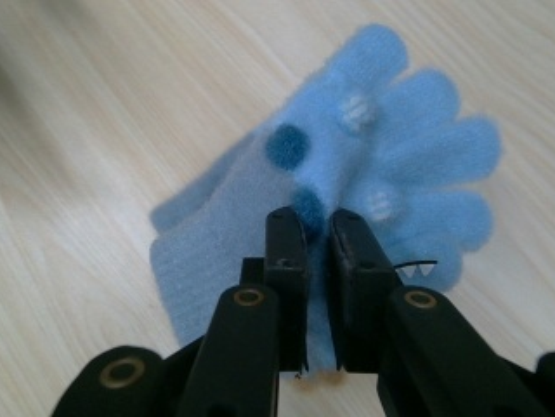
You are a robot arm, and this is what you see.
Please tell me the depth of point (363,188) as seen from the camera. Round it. Approximately 4 inches
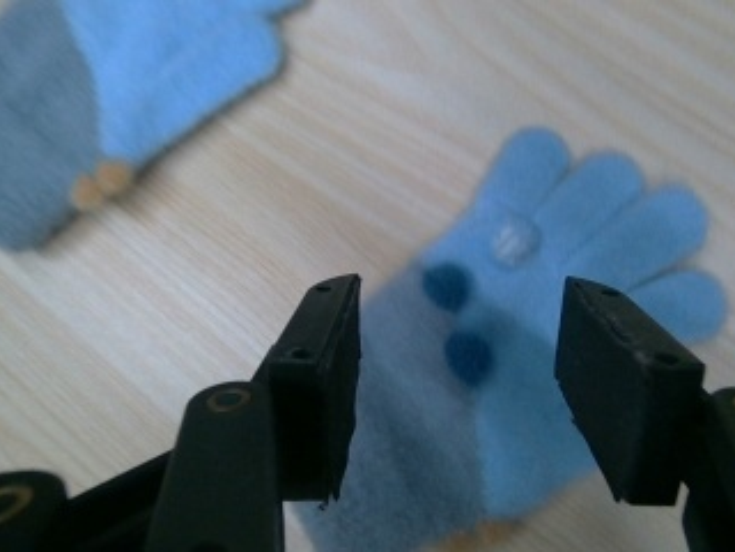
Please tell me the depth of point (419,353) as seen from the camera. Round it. Approximately 5 inches
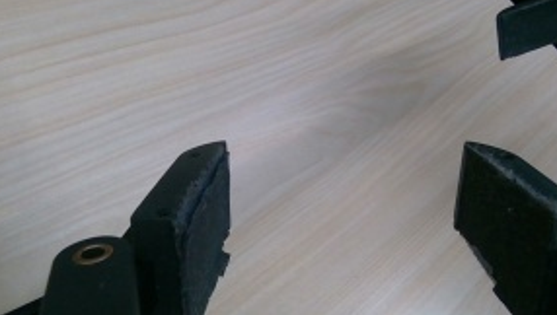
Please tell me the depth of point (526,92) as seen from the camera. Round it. Approximately 15 inches
